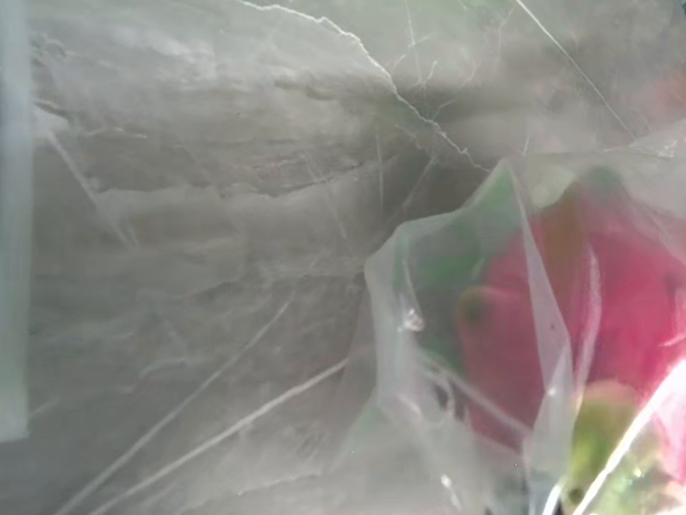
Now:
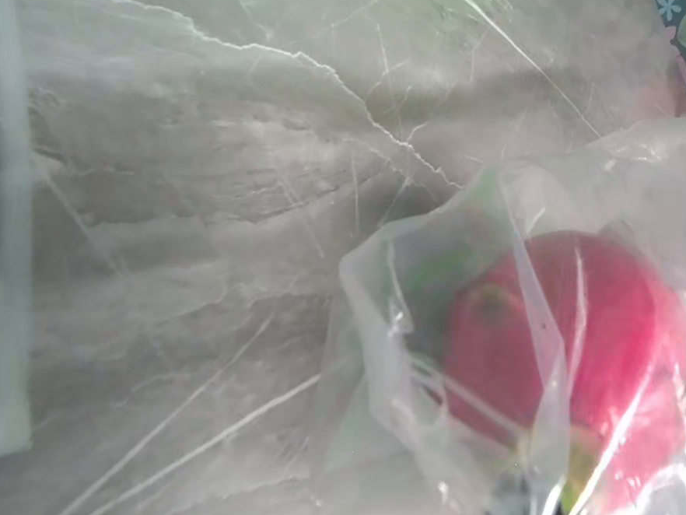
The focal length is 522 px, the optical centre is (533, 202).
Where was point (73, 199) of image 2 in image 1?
[79, 161]
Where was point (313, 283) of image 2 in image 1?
[335, 265]
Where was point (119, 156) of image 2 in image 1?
[130, 117]
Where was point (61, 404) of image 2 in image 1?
[62, 388]
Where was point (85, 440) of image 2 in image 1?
[88, 428]
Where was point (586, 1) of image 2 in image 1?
out of view
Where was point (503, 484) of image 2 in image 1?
on the gripper
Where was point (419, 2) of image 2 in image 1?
out of view
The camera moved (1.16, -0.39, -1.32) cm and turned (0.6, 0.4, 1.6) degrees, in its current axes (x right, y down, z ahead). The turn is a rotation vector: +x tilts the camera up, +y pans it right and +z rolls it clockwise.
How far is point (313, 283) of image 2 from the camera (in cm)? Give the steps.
Same point in image 1: (335, 265)
Lens distortion: small
With the camera's turn undone = (335, 265) rotated by (-0.6, -0.4, -1.6) degrees = (332, 276)
Parallax in x = 332 − 313 = 19 px
Pixels from centre = 332 − 533 = -201 px
Depth = (focal length × move right − pixels from centre × move ahead) ÷ parallax = (522 × 1.16 − (-201) × (-1.32)) ÷ 19 = (605.52 − 265.32) ÷ 19 = 340.2 ÷ 19 = 17.9 cm
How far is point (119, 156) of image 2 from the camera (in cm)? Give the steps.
Same point in image 1: (130, 117)
Lens distortion: small
With the camera's turn undone = (130, 117) rotated by (-0.6, -0.4, -1.6) degrees = (123, 134)
Parallax in y = 134 − 156 = -22 px
Pixels from centre = 134 − 202 = -68 px
Depth = (focal length × move down − pixels from centre × move ahead) ÷ parallax = (522 × (-0.39) − (-68) × (-1.32)) ÷ (-22) = (-203.58 − 89.76) ÷ (-22) = -293.34 ÷ (-22) = 13.3 cm
